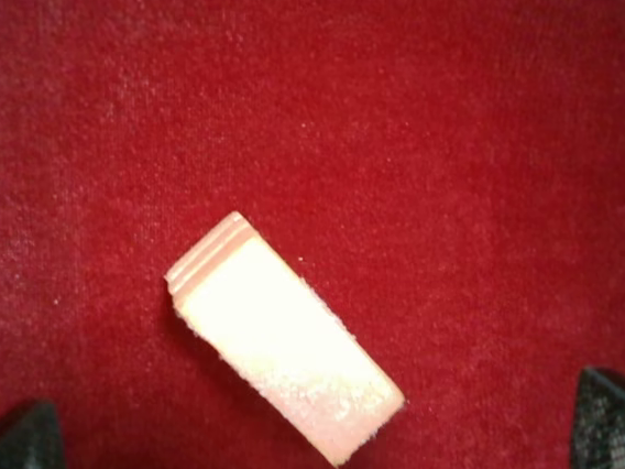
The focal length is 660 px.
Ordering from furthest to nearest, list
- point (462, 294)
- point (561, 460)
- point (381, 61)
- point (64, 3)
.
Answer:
point (561, 460)
point (462, 294)
point (381, 61)
point (64, 3)

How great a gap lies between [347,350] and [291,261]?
3.8cm

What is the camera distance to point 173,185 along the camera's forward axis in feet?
0.601

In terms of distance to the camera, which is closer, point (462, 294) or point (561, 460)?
point (462, 294)

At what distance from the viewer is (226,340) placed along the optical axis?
0.520 feet

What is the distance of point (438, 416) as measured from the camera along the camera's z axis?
218mm

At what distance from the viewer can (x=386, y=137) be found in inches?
7.68

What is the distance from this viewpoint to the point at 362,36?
18.8 cm

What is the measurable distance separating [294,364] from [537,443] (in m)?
0.114

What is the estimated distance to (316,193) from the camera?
0.193 m

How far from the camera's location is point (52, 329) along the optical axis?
0.182 metres

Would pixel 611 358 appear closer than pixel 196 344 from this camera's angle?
No

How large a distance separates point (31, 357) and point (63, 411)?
8.5cm

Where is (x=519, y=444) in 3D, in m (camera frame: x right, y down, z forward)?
(0.072, 0.072, 0.229)

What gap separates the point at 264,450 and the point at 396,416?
0.144 feet

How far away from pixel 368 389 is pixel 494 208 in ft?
0.244

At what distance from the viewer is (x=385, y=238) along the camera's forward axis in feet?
0.660

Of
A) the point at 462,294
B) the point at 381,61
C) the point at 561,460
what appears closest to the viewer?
the point at 381,61

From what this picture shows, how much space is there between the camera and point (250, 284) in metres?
0.159

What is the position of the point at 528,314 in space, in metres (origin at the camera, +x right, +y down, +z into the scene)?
(0.071, 0.026, 0.219)

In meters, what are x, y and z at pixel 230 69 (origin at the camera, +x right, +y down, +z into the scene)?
(-0.022, -0.045, 0.182)

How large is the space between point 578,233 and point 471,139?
0.167ft

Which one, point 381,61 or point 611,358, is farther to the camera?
point 611,358
